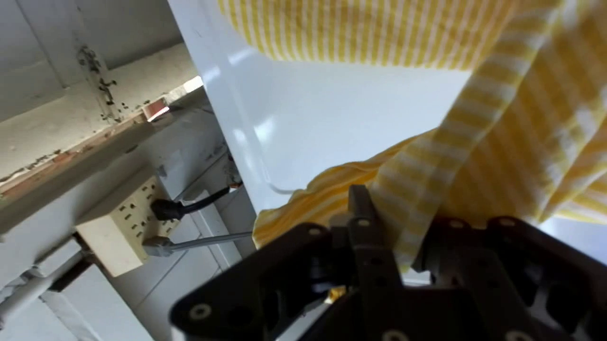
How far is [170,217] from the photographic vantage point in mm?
455

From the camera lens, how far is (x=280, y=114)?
1.179 ft

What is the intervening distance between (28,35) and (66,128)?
13.6 cm

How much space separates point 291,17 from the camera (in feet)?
0.815

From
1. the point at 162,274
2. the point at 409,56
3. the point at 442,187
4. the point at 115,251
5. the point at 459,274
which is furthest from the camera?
the point at 162,274

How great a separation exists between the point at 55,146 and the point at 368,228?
0.573m

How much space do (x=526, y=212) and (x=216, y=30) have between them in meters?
0.292

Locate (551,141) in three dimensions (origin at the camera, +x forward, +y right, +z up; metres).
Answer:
(0.138, 0.098, 0.012)

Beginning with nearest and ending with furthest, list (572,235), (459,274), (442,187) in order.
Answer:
1. (459,274)
2. (442,187)
3. (572,235)

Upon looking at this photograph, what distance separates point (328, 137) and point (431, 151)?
226 millimetres

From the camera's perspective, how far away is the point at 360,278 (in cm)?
9.0

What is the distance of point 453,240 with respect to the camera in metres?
0.115

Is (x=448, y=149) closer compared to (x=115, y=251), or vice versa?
(x=448, y=149)

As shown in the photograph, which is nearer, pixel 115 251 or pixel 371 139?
pixel 371 139

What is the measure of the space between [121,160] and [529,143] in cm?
47.3

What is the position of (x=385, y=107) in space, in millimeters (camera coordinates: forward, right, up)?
(310, 71, 57)

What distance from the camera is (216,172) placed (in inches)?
26.39

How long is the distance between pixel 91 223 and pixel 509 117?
0.425 m

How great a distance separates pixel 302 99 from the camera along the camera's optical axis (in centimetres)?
34.0

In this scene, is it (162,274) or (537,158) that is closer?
(537,158)

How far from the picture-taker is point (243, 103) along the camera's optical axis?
0.367 meters

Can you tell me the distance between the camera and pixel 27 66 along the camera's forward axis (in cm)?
48.7

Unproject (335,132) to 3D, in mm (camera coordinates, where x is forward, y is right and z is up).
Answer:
(347, 29, 39)
